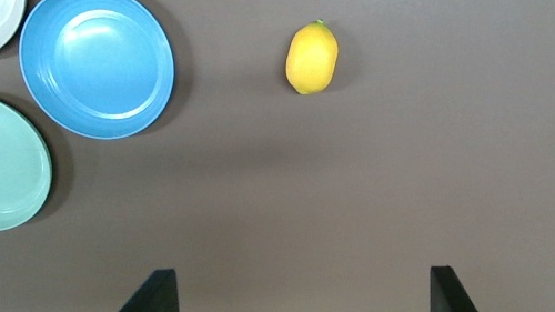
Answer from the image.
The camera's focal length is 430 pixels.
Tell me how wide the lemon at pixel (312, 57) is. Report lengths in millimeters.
57 millimeters

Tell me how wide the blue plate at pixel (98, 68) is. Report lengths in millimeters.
202 millimeters

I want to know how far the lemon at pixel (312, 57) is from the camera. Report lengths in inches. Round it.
20 inches

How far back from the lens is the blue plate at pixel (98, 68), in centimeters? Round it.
57 centimeters

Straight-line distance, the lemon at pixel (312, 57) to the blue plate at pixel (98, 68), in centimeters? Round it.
30 centimeters

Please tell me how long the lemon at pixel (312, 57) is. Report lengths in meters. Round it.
0.09 meters

